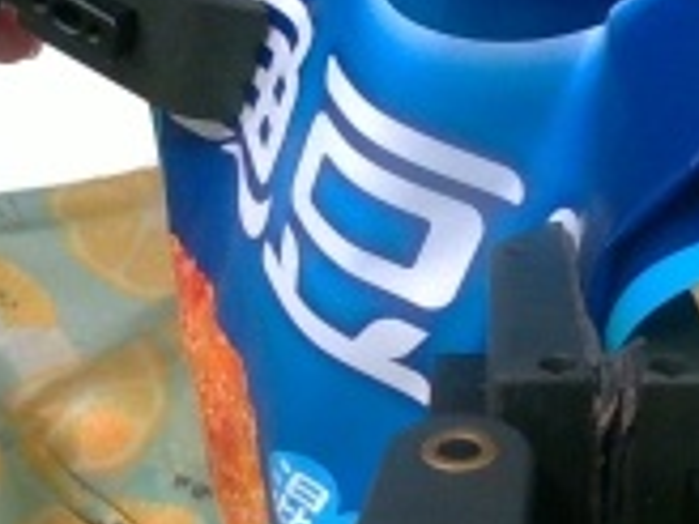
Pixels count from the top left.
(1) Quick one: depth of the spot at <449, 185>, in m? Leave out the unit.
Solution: 0.119
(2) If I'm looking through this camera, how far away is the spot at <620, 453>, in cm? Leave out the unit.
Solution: 8.0
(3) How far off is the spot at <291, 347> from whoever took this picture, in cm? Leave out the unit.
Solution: 15.6
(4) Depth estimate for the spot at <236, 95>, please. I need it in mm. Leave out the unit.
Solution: 157
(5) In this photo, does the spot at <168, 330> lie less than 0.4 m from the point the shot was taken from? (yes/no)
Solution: Yes
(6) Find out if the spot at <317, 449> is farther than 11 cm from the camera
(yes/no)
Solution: Yes
